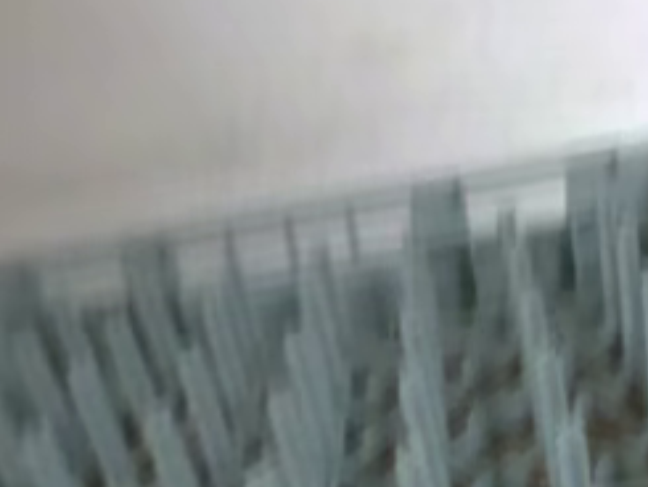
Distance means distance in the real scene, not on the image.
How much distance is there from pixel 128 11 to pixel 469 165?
25.3 cm

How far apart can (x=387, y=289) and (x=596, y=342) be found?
136 mm

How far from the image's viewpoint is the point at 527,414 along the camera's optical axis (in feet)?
1.43

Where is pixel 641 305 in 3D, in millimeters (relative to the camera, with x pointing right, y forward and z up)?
(162, 426, -32)

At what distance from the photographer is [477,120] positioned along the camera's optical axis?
59.4 cm

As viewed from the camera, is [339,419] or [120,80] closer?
[339,419]

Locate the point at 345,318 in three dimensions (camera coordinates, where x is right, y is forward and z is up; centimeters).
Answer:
(1.5, 55.2, -4.9)

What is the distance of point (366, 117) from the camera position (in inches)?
23.70

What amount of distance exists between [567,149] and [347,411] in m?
0.26

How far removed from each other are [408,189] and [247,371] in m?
0.15

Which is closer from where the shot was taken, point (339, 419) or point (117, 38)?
point (339, 419)

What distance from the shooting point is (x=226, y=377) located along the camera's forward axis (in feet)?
1.79

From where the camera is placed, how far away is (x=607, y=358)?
45.6 cm

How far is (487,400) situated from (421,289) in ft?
0.37

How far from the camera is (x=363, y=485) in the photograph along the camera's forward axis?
403 mm

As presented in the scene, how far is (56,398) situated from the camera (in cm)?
49.8

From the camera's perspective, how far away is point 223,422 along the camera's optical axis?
481 millimetres

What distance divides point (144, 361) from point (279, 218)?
0.433 ft

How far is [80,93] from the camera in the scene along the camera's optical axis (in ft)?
2.03

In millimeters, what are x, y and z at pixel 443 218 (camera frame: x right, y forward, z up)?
(74, 531, 15)
